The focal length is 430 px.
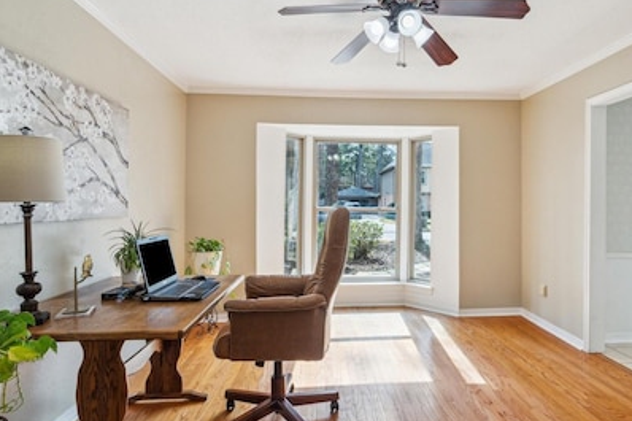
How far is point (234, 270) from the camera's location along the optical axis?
4575 millimetres

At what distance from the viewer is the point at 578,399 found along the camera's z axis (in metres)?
2.55

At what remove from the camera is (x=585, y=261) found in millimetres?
3384

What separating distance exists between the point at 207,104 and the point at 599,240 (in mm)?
3905

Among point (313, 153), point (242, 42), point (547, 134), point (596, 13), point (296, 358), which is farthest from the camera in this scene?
point (313, 153)

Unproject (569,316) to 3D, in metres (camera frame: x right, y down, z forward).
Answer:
(2.27, 0.95, 3.63)

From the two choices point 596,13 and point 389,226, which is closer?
point 596,13

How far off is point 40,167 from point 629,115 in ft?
14.1

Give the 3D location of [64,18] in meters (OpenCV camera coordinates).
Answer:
(-1.35, -1.04, 2.49)

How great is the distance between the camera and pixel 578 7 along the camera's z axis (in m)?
2.52

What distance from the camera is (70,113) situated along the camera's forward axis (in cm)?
244

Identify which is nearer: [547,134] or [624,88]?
[624,88]

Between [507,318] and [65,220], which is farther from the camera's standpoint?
[507,318]

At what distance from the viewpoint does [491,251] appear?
454cm

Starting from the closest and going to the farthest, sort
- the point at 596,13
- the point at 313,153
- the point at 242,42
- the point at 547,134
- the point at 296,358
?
the point at 296,358 < the point at 596,13 < the point at 242,42 < the point at 547,134 < the point at 313,153

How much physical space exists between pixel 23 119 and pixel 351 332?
3019mm

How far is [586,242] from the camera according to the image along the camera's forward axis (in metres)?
3.36

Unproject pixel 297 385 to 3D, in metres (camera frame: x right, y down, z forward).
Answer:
(-0.11, 1.19, 2.91)

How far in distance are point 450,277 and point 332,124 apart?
2094 millimetres

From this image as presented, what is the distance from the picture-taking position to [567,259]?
12.0ft

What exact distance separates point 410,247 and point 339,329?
1.56 meters

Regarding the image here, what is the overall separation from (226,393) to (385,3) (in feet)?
7.62

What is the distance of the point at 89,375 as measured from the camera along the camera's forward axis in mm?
1904
